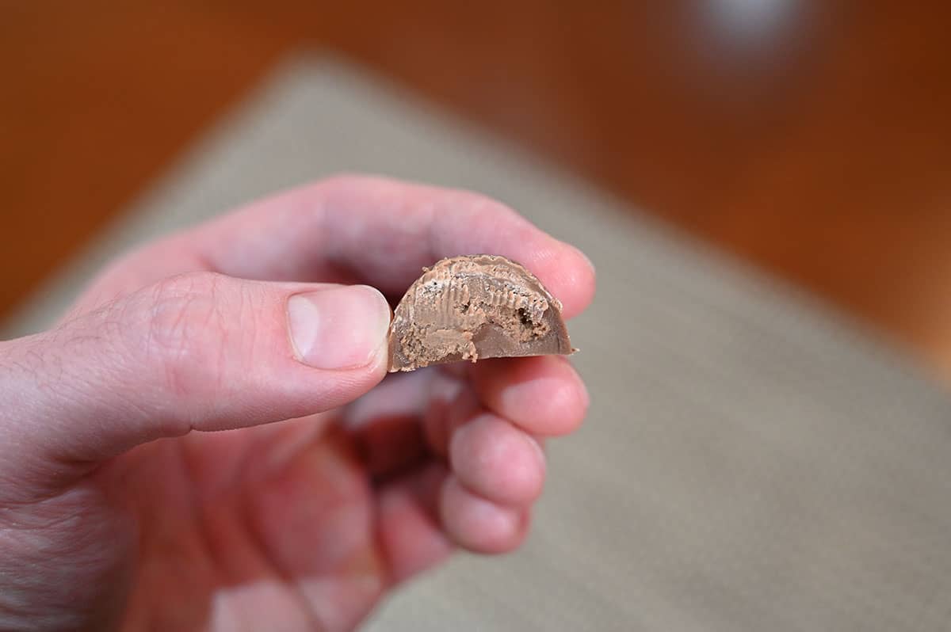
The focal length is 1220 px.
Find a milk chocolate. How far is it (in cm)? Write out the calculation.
Pixel: (475, 314)
Opposite edges: (391, 323), (560, 306)
Size in pixels = sqrt((560 - 391)^2 + (323 - 306)^2) = 170 px
Physical size ≈ 2.7 cm
Distance = focal length * physical size / size in pixels = 1220 * 2.7 / 170 = 19.4 cm
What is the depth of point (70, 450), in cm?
18.9
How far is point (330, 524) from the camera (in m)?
0.257
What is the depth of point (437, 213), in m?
0.234
